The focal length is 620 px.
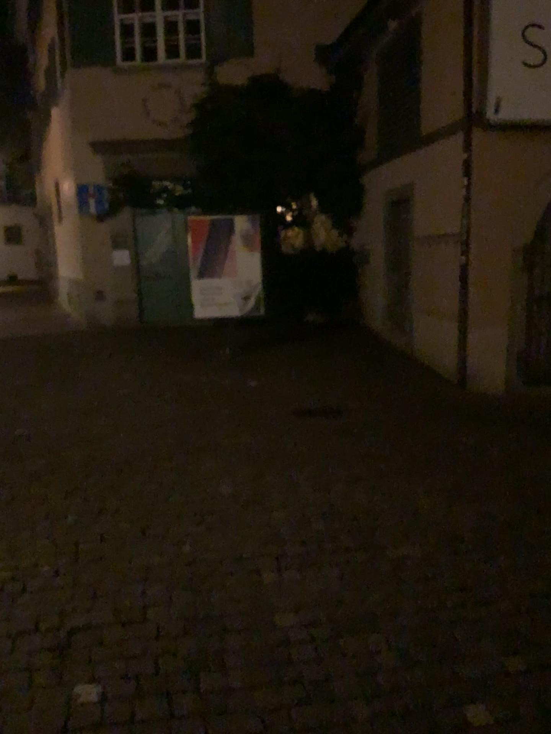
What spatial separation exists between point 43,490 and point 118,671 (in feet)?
6.20

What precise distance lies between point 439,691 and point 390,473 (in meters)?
2.16

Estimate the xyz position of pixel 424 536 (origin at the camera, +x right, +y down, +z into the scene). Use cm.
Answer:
(82, 96, 337)

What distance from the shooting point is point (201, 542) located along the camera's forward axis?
3223 millimetres

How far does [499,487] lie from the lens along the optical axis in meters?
4.07

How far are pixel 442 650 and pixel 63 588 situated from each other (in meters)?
1.62

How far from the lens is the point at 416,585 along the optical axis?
288cm

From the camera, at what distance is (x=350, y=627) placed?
254cm

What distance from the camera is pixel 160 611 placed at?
2596mm

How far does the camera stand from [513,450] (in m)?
4.82

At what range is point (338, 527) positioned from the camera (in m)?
3.44

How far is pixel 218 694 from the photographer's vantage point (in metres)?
2.14

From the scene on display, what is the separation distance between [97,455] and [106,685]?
2.49 metres

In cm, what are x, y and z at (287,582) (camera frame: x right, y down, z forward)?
(6, 103, 287)

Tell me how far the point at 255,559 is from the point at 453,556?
3.30ft

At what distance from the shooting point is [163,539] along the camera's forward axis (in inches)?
127

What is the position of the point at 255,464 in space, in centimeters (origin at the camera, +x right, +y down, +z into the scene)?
(-13, 75, 442)
